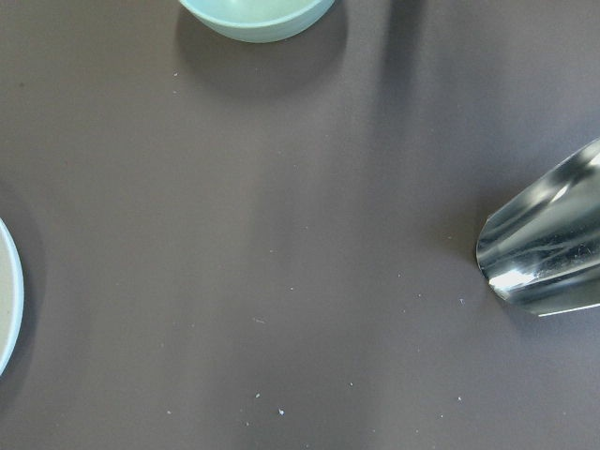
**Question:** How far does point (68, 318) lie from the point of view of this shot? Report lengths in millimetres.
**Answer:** 324 millimetres

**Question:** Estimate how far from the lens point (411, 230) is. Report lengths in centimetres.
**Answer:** 30.2 centimetres

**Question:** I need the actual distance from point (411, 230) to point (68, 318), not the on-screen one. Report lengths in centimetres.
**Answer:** 26.0 centimetres

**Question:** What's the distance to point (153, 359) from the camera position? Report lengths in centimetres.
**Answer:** 31.2 centimetres

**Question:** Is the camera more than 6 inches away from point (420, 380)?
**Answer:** Yes

